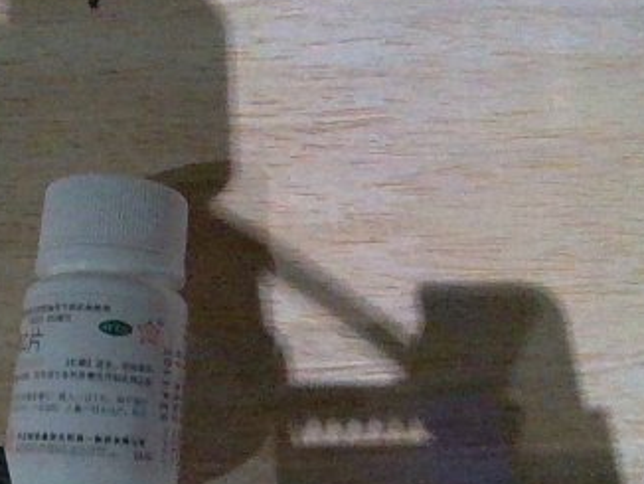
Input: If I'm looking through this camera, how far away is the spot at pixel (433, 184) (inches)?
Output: 7.4
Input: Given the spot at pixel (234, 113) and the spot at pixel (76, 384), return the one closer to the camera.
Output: spot at pixel (76, 384)
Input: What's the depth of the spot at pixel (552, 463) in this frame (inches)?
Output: 6.8
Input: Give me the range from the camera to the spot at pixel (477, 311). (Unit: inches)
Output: 7.1
